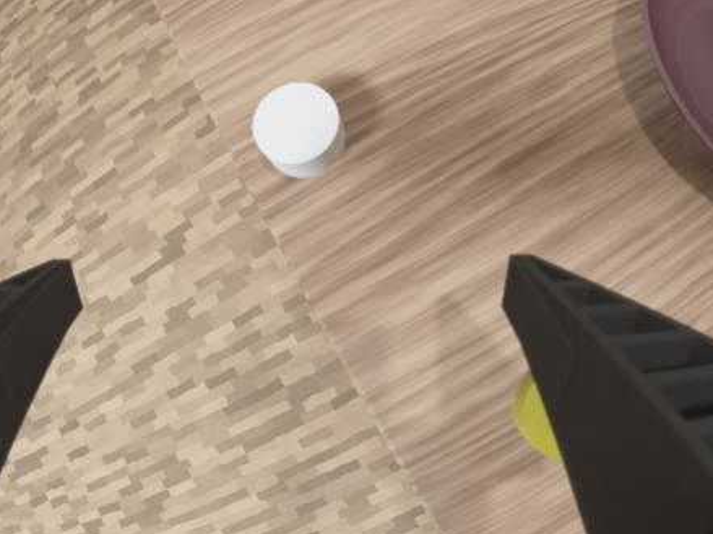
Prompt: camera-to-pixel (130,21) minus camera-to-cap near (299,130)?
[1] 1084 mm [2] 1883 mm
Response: [1]

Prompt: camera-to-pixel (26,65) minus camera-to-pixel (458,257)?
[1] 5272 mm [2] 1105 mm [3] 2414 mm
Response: [2]

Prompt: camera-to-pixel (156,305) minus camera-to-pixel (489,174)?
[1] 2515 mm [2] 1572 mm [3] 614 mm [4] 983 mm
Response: [4]

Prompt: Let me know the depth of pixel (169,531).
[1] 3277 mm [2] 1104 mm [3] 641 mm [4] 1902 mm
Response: [2]

